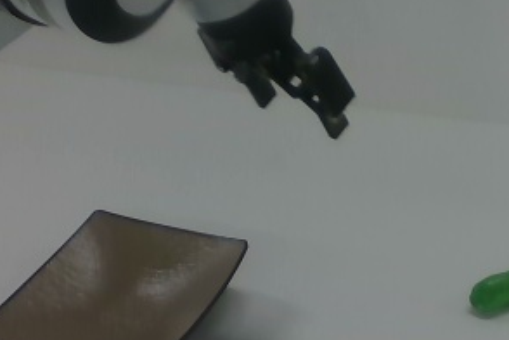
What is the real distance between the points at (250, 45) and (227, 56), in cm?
2.5
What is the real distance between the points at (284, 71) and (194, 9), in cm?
10.6
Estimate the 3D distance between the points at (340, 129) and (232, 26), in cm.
14.8
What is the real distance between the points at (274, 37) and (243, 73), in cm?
8.7
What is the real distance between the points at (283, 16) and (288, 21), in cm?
0.9
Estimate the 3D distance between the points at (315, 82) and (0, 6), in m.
0.250
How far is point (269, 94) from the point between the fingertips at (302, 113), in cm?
4.4
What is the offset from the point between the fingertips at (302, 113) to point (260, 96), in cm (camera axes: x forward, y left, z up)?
1.6, 3.9, 1.7
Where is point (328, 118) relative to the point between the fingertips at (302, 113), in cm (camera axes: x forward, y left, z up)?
-5.0, -2.4, -0.6
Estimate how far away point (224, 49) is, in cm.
85.0
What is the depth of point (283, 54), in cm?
86.0
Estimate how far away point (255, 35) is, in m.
0.835
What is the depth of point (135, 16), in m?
0.708
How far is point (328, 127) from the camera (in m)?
0.915
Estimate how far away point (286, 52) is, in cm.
86.1
